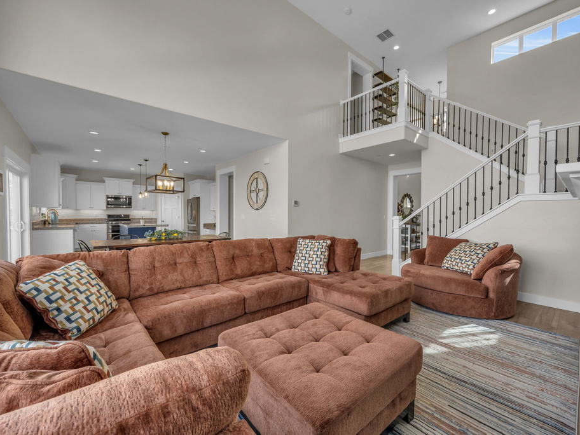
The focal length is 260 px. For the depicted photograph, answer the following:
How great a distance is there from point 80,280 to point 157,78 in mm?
2737

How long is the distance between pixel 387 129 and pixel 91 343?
202 inches

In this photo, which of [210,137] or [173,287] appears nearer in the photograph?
[173,287]

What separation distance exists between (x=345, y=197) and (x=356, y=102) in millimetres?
2161

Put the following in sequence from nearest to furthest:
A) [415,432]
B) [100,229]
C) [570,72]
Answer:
1. [415,432]
2. [570,72]
3. [100,229]

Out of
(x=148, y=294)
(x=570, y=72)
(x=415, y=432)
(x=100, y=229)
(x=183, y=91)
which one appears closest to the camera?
(x=415, y=432)

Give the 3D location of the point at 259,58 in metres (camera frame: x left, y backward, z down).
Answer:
(0.50, -4.39, -2.64)

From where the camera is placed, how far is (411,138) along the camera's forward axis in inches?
193

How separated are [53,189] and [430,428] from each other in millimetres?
6930

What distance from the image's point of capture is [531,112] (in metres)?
5.03

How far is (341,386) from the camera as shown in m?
1.10

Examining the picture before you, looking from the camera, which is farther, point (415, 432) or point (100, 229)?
point (100, 229)

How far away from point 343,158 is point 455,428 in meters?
5.15

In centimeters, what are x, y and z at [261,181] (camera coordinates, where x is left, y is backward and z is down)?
(60, -549, -75)

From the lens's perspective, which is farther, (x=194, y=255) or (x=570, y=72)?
(x=570, y=72)

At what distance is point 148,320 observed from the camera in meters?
1.83

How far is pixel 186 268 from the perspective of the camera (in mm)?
2575

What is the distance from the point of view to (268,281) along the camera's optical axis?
2.69m

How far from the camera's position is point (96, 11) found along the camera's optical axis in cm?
295

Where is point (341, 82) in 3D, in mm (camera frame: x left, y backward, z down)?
(-1140, -5840, -2990)

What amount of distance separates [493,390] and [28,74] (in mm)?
4800

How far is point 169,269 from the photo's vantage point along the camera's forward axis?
2476 millimetres

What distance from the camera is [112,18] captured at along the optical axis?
305 centimetres
